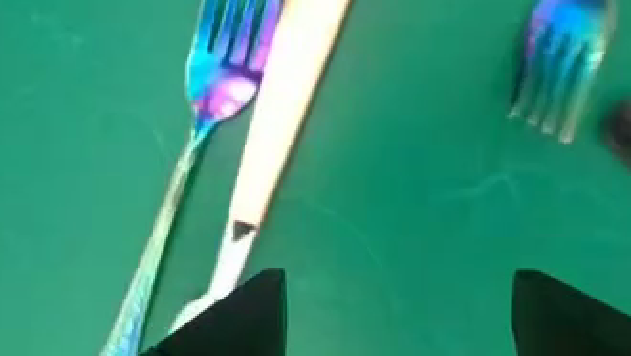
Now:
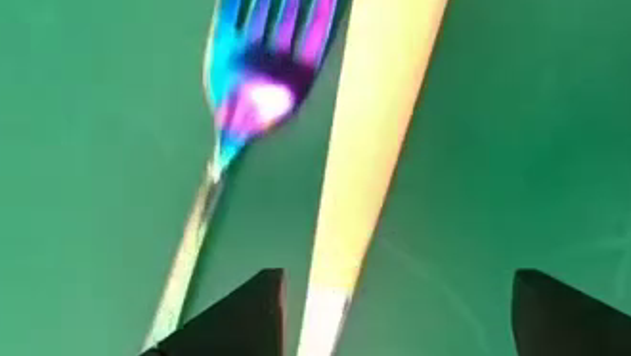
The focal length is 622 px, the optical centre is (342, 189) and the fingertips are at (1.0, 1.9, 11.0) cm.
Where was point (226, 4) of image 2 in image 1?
[202, 31]
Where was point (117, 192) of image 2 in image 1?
[117, 165]
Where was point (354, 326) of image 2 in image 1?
[259, 254]
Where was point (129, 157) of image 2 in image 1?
[128, 139]
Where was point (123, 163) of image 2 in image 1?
[123, 144]
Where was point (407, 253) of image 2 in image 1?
[316, 203]
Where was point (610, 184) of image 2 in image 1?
[455, 148]
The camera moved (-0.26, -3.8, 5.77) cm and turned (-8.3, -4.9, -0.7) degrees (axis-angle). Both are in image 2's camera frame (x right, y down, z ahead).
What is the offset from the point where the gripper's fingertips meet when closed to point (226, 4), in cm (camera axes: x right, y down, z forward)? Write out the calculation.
Same point in image 1: (202, 31)
Lens distortion: small
With the camera's turn undone = (202, 31) rotated by (8.3, 4.9, 0.7) degrees = (254, -67)
Shift in y = -67 - 4 = -71 px
Pixels from centre = -67 - 189 = -256 px
Depth = (focal length * move down - pixels from centre * move ahead) / shift = (622 * (-3.8) - (-256) * 5.77) / (-71) = (-2363.6 - (-1477.12)) / (-71) = -886.48 / (-71) = 12.5 cm
Right of the camera = (x - centre x) * depth / focal length = (226 - 342) * 12.5 / 622 = -2.3 cm
Down from the camera = (y - centre y) * depth / focal length = (4 - 189) * 12.5 / 622 = -3.7 cm
From the fingertips = (right, down, depth) - fingertips = (-2.3, -3.7, 12.5) - (1.0, 1.9, 11.0) = (-3.3, -5.6, 1.5) cm
Between the fingers? no
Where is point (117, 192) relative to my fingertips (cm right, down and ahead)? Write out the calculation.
Same point in image 1: (117, 165)
Lens distortion: small
With the camera's turn undone = (117, 165) rotated by (8.3, 4.9, 0.7) degrees = (173, 73)
Shift in y = 73 - 192 = -119 px
Pixels from centre = 73 - 189 = -116 px
Depth = (focal length * move down - pixels from centre * move ahead) / shift = (622 * (-3.8) - (-116) * 5.77) / (-119) = (-2363.6 - (-669.32)) / (-119) = -1694.28 / (-119) = 14.2 cm
Right of the camera = (x - centre x) * depth / focal length = (117 - 342) * 14.2 / 622 = -5.1 cm
Down from the camera = (y - centre y) * depth / focal length = (192 - 189) * 14.2 / 622 = 0.1 cm
From the fingertips = (right, down, depth) - fingertips = (-5.1, 0.1, 14.2) - (1.0, 1.9, 11.0) = (-6.1, -1.8, 3.2) cm
Between the fingers? no
